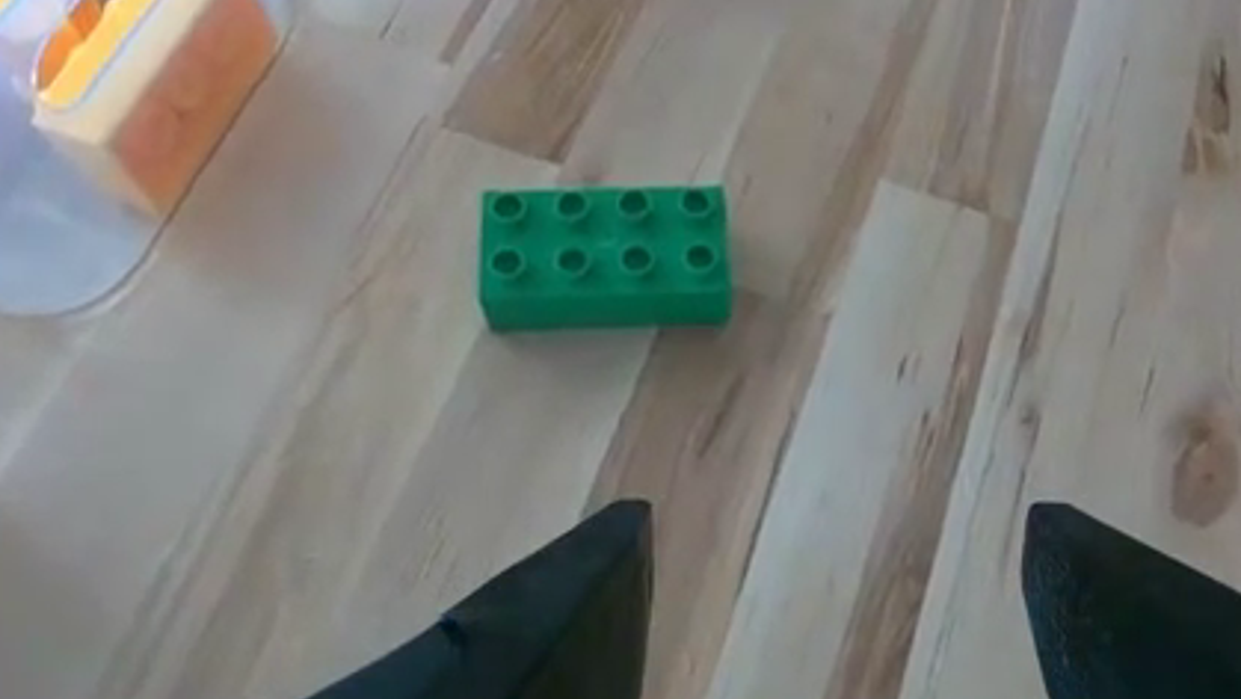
Prompt: What's your best estimate of how long the green block at pixel (599, 256) is? [cm] A rough figure will do.
Response: 6

Prompt: Hey, how wide's the green block at pixel (599, 256)? [cm] A rough figure will do.
Response: 4

Prompt: At what distance from the camera does the green block at pixel (599, 256) appear? [cm] A rough figure will do.
Response: 25

